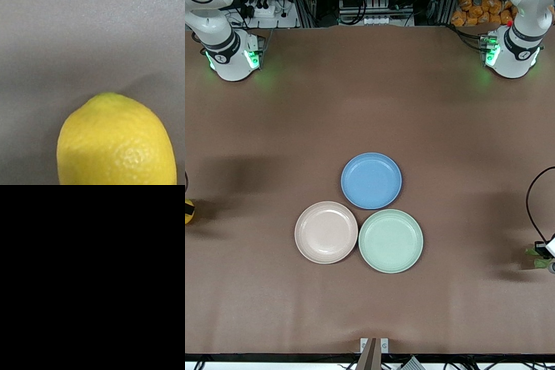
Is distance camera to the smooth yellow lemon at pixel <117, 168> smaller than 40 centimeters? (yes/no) yes
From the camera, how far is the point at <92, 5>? From the lens, the point at <92, 5> is about 19.6 centimeters away.
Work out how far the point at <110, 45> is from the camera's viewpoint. The estimated depth of the point at <110, 45> from the camera is 20.0 centimeters.
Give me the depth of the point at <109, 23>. From the viewpoint of this photo, the point at <109, 23> is 19.7 centimeters away.
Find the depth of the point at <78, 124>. Measured from the camera, the point at <78, 124> is 17.6 centimeters away.
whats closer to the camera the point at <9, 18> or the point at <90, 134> Of the point at <9, 18> and the point at <90, 134>, the one in front from the camera's view is the point at <90, 134>.
